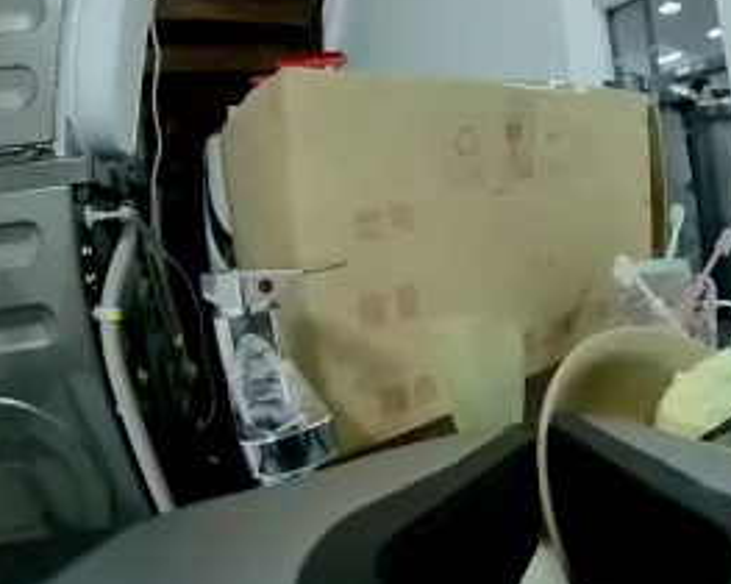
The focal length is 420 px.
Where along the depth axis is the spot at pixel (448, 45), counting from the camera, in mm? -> 1013 millimeters.
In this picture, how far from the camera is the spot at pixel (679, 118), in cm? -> 97.9 centimeters.
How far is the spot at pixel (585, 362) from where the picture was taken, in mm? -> 119 millimeters.
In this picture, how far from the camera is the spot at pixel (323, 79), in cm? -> 32.4 centimeters.
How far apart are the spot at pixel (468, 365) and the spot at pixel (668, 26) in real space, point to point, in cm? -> 561.3 centimeters.
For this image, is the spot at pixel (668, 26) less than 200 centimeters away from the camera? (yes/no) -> No.
